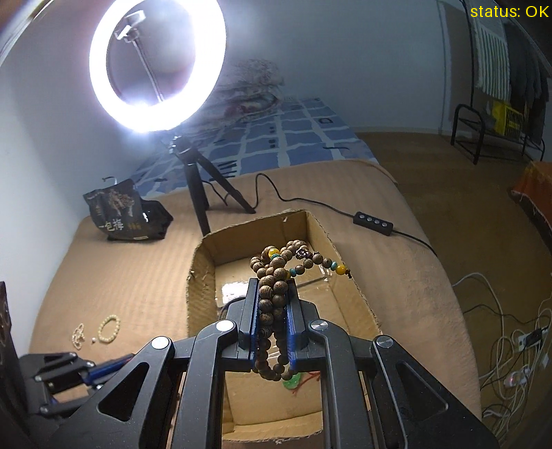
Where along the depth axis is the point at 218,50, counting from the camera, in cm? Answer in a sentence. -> That's 17.4 centimeters.
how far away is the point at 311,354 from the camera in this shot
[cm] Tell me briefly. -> Approximately 6.7 centimeters.
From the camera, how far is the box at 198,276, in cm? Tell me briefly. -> 26.7 centimeters or so.
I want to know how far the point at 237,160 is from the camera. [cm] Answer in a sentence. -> I'd say 64.8 centimeters.
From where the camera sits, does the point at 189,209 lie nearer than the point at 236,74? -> Yep.
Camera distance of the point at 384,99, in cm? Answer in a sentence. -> It's 122.4 centimeters away.
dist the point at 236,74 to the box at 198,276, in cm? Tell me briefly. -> roughly 94.2 centimeters
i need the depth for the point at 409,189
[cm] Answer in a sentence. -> I'd estimate 88.9 centimeters.
